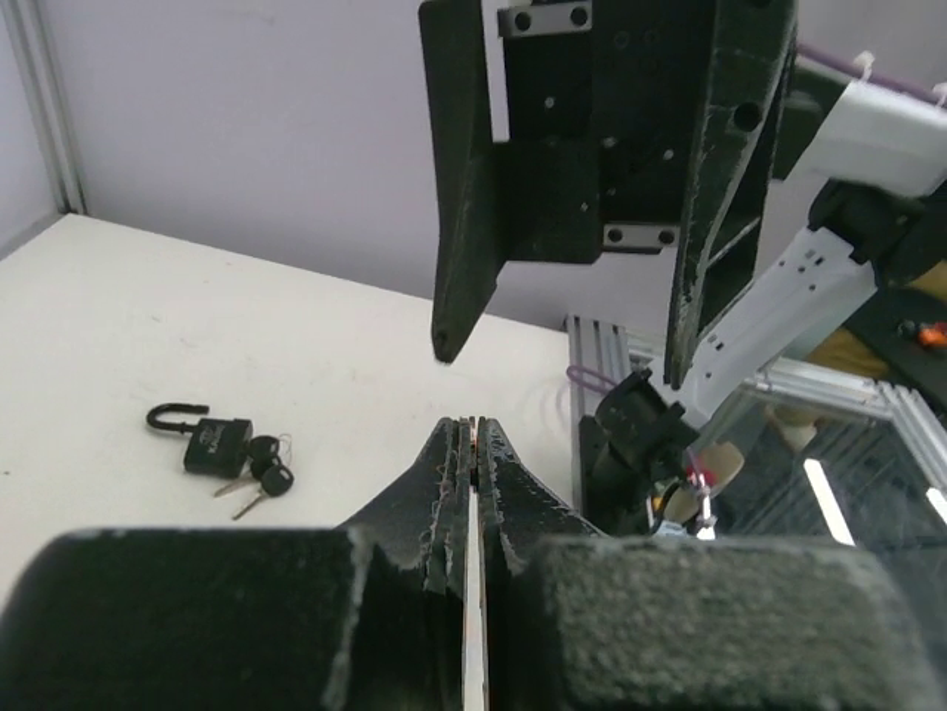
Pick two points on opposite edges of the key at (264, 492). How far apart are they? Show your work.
Real size ≈ 5.9 cm
Edges: (239, 518), (288, 469)
Apparent size = sqrt((288 - 239)^2 + (518 - 469)^2) = 69 px
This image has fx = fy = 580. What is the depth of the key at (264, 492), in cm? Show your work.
Depth = focal length * real size / apparent size = 580 * 5.9 / 69 = 49.6 cm
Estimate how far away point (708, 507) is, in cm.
62.2
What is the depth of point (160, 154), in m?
0.764
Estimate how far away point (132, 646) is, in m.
0.030
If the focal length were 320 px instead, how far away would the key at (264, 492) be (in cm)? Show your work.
Depth = focal length * real size / apparent size = 320 * 5.9 / 69 = 27.4 cm
